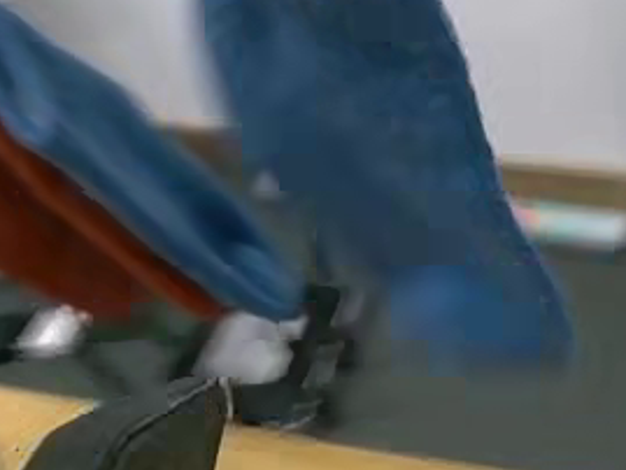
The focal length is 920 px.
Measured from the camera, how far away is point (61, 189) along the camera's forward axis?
31.6 centimetres

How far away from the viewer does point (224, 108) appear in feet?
0.82

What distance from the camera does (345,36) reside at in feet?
0.69

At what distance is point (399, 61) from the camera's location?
0.21m

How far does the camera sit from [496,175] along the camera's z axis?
0.750 ft

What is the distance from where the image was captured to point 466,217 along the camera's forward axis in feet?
0.77

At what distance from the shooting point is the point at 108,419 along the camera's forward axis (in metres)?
0.09

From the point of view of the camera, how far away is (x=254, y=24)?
223mm
